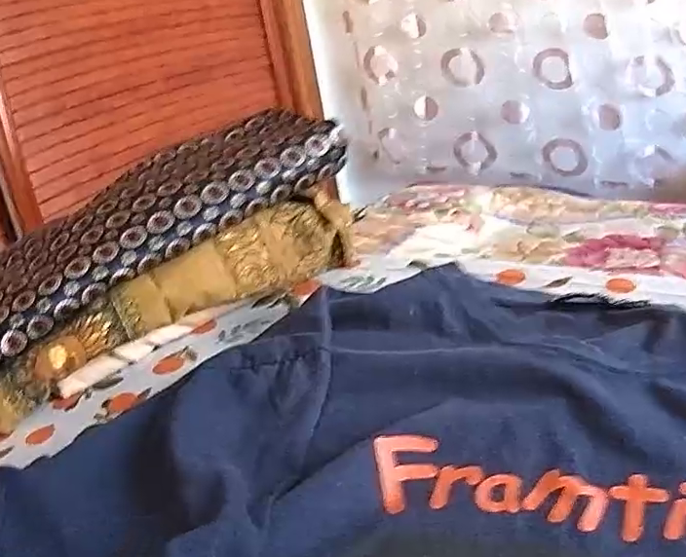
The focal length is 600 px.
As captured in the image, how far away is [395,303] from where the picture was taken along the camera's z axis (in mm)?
410

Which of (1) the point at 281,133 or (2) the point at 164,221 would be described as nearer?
(2) the point at 164,221

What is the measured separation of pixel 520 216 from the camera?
4.199 feet

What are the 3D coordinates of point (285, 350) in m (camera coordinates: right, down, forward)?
(-0.035, 0.043, 0.371)

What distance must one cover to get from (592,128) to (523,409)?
1803mm

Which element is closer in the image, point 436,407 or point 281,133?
point 436,407

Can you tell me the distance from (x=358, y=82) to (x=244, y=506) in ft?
7.106

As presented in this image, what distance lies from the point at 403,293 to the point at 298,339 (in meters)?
0.085

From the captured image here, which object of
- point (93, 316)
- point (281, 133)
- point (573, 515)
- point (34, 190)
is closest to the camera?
point (573, 515)

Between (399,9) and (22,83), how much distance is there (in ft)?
4.927

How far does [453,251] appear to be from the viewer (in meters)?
1.161

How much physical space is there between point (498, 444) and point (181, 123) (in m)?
1.018

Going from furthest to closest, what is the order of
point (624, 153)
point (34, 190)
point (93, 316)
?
point (624, 153) > point (34, 190) > point (93, 316)

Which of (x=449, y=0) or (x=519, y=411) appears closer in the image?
(x=519, y=411)

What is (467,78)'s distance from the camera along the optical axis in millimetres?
2008

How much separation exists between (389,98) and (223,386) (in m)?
2.009

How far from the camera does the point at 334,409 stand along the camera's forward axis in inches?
12.36

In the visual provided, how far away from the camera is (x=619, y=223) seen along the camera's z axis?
117.8 centimetres

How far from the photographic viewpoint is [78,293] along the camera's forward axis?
1.361 ft

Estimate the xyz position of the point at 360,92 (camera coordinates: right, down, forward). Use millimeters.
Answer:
(57, -716, 2257)

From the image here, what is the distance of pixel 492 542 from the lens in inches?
8.49

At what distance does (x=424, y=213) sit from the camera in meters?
1.353

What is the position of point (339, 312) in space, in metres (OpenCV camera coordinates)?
(-0.002, 0.023, 0.412)
